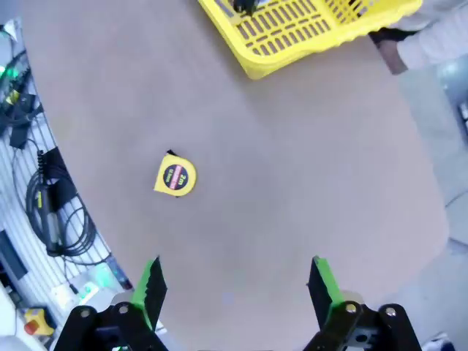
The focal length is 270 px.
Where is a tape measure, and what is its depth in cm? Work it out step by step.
Pixel: (176, 178)
Endpoints: (171, 194), (182, 157)
Size in the image = sqrt((182 - 171)^2 + (194 - 157)^2) = 39 px
Physical size: about 5.8 cm
Depth = focal length * physical size / size in the image = 270 * 5.8 / 39 = 40.2 cm
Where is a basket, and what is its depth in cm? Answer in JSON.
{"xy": [285, 31], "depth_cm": 38.5}
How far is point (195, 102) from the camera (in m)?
0.404
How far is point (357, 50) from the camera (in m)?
0.391
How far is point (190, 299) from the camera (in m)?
0.434
